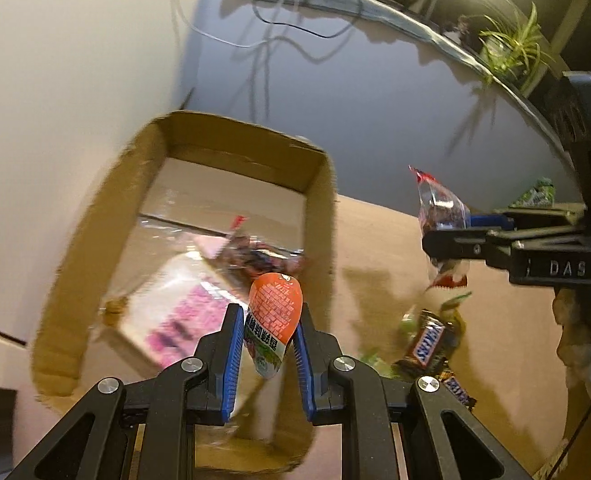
Input: how far away is point <200, 18> from the camera in this shot
Round it.
Output: about 16 in
Input: Please tell me the depth of point <463, 139> as seen from the camera. Round it.
Output: about 25 in
Input: From the camera's point of view, which is nearer: point <118, 118> or point <295, 18>?
Output: point <118, 118>
Input: How far from the camera would you say point <226, 443> is? Round it.
Output: about 6 in
Input: What's the distance from my viewpoint to point <471, 325>? Round it.
Output: about 11 in
Input: Quick one: depth of point <355, 305>? Round it.
Output: about 10 in
Input: Estimate the true distance between point <355, 305> and point <200, 18>. Round it.
Output: about 23 in
Input: How distant is point <118, 118> from point <226, 443>? Round it.
Output: about 14 in
